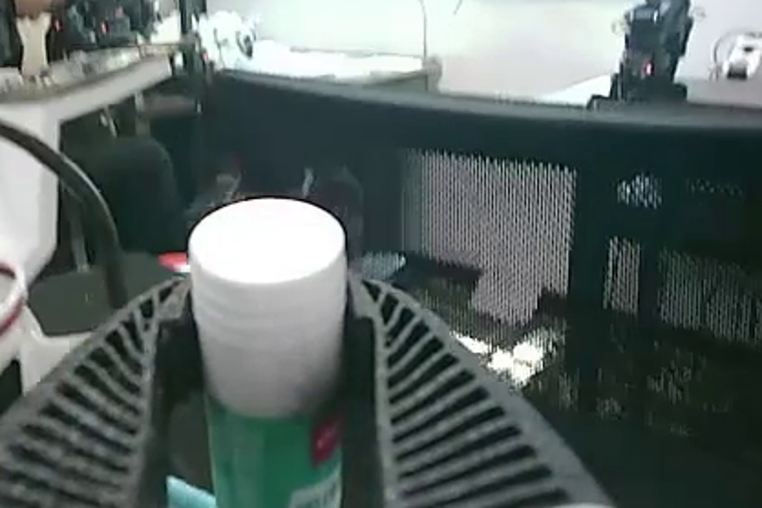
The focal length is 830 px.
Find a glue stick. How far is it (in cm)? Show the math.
Position in the image: (298, 289)
Edges: (207, 400), (335, 400)
Apparent size = 335 - 207 = 128 px
Real size ≈ 1.8 cm
Distance = focal length × real size / apparent size = 830 × 1.8 / 128 = 11.7 cm
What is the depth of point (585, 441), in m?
0.461
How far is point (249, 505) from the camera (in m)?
0.122
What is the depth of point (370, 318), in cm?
11.2
